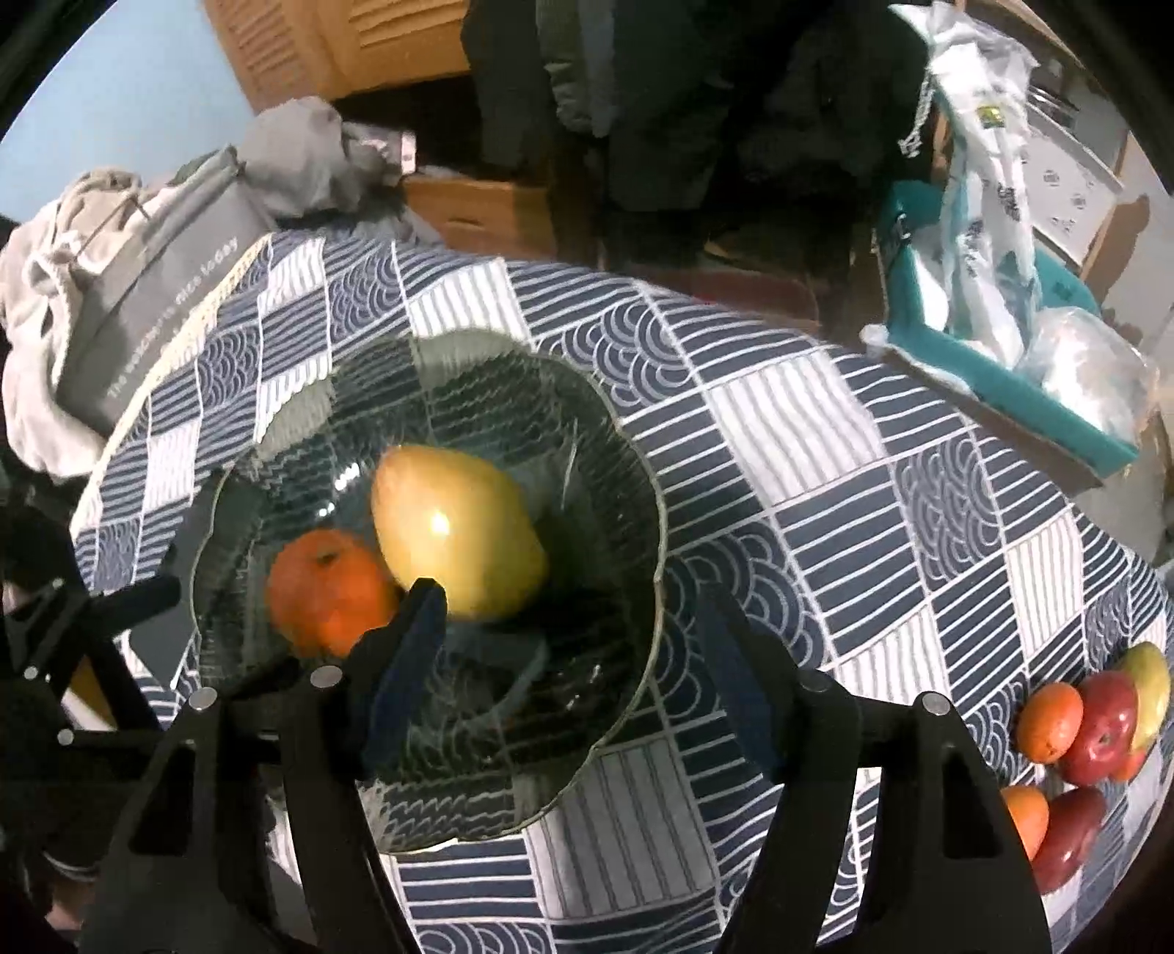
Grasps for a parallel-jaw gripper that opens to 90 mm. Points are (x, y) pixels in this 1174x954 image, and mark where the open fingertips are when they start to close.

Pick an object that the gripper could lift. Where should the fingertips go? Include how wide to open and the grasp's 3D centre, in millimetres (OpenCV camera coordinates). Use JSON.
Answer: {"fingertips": [[520, 791], [555, 840]], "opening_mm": 26, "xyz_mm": [-12, 136, 143]}

